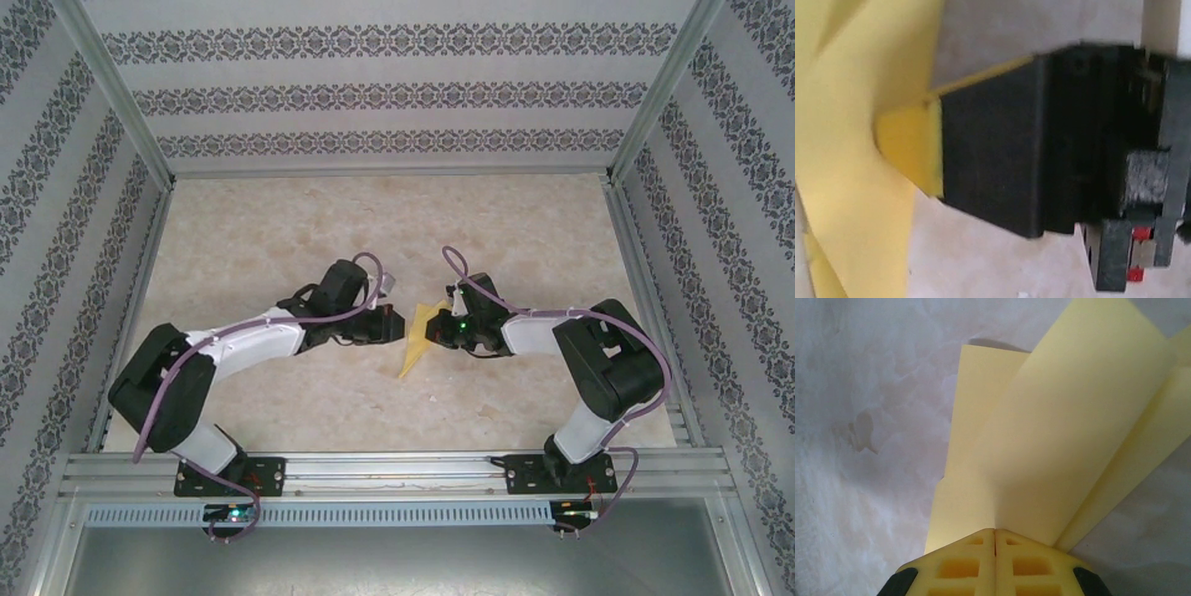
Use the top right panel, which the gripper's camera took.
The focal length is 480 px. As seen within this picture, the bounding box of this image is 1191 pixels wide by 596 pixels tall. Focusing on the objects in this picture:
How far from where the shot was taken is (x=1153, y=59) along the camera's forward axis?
0.453 ft

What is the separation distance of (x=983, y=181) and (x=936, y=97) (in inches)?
1.19

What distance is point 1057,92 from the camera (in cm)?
15.1

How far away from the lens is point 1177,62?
0.386ft

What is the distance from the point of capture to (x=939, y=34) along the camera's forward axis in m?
0.205

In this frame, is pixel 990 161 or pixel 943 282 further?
pixel 943 282

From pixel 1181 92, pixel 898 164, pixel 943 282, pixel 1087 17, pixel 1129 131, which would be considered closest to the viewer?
pixel 1181 92

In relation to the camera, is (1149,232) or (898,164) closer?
(1149,232)

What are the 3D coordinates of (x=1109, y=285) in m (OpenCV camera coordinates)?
(0.034, 0.040, 0.134)

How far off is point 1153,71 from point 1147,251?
0.051 meters

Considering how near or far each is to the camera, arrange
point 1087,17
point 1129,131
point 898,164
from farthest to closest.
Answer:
point 1087,17
point 898,164
point 1129,131

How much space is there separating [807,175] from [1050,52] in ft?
0.292

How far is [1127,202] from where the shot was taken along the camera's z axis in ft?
0.414

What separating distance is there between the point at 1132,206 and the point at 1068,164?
3.1 cm

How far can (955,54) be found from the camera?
210 millimetres

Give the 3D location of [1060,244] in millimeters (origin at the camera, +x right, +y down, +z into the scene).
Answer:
(37, 52, 252)

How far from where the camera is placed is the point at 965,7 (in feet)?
0.708

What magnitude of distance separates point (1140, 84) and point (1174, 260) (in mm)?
250

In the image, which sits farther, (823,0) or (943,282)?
(943,282)

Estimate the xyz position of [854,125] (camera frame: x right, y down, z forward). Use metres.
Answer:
(-0.050, -0.008, 0.174)

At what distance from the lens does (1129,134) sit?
0.140 metres

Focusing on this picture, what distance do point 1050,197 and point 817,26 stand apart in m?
0.098

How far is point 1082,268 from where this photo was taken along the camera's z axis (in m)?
0.264
